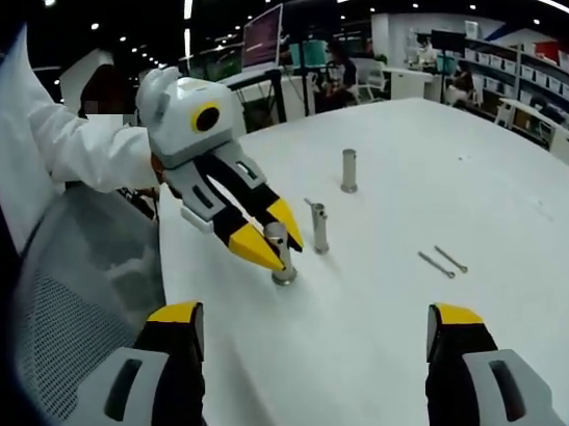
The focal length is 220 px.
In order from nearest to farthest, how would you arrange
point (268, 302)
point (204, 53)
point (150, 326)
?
1. point (150, 326)
2. point (268, 302)
3. point (204, 53)

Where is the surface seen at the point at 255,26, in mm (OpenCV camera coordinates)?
(-138, -739, 639)

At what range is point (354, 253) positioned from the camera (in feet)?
0.78

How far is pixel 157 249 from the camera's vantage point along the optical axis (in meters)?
0.32

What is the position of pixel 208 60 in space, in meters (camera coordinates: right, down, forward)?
(-1.820, -3.427, 3.931)

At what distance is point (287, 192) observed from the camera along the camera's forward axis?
34.9 cm

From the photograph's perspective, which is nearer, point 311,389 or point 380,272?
point 311,389

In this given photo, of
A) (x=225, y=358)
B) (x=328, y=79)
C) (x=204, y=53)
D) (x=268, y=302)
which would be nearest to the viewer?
(x=225, y=358)

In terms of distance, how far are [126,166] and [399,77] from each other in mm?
3744

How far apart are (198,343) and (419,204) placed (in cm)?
31.4

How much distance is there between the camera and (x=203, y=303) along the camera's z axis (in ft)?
0.70

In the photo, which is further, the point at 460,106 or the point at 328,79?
the point at 460,106

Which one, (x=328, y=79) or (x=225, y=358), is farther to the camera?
(x=328, y=79)

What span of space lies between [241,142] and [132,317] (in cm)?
49.4

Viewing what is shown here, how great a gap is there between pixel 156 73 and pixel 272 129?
0.52 metres

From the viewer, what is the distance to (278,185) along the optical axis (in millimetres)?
371

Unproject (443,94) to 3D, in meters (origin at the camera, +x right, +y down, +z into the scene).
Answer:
(2.692, -2.075, 2.651)

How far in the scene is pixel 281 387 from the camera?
139mm

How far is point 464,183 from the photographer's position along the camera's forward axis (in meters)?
0.29

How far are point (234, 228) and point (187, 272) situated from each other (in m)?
0.13

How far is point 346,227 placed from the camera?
0.887ft

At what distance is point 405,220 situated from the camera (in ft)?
0.85

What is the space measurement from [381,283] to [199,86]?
24.3 centimetres
